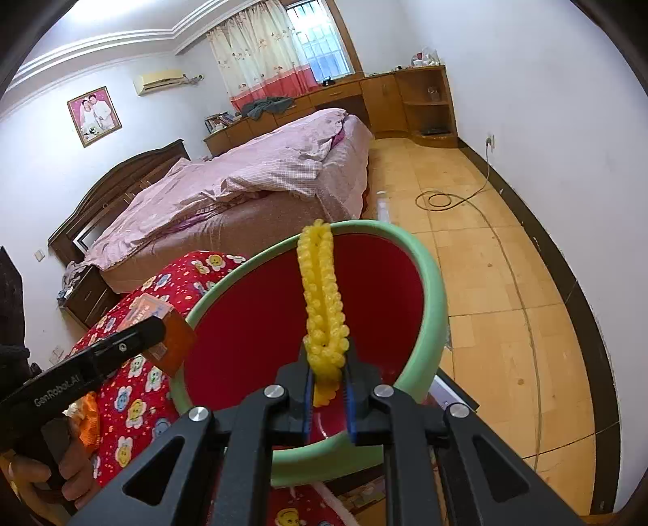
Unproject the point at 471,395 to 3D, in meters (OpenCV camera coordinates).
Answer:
(0.410, 0.319, 0.557)

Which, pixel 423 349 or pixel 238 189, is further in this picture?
pixel 238 189

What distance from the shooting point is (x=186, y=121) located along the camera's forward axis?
253.2 centimetres

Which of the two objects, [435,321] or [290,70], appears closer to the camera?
[435,321]

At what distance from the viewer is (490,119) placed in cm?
96.5

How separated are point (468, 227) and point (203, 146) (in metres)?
3.52

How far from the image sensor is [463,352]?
2.163 feet

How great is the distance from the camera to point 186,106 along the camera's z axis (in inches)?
97.25

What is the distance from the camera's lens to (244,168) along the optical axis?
2.549 ft

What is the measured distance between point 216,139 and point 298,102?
1331 mm

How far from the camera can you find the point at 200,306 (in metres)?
0.25

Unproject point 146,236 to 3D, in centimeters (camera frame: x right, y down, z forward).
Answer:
(-93.5, -23.3, 104.1)

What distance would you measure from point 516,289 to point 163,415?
1.03 metres

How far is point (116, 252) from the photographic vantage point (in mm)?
1235

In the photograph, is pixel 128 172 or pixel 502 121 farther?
pixel 128 172

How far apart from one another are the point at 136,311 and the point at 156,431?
0.12m

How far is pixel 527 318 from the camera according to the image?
630mm

